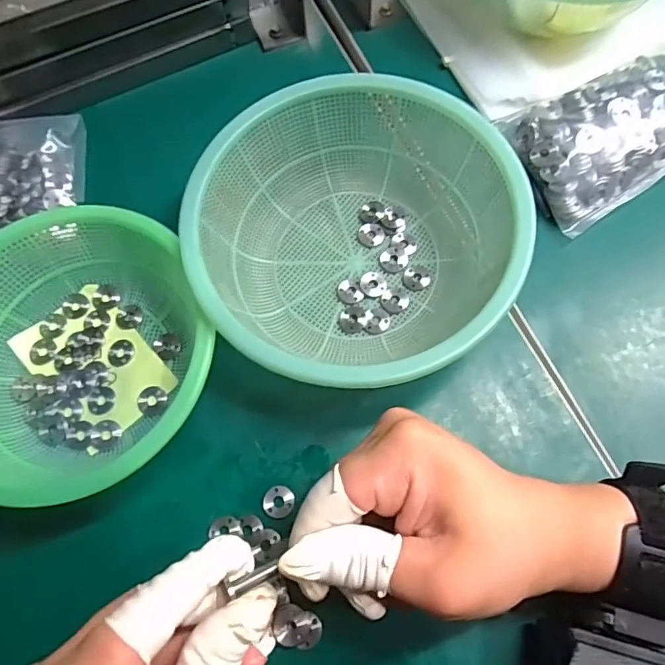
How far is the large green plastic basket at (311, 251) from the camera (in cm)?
30.8
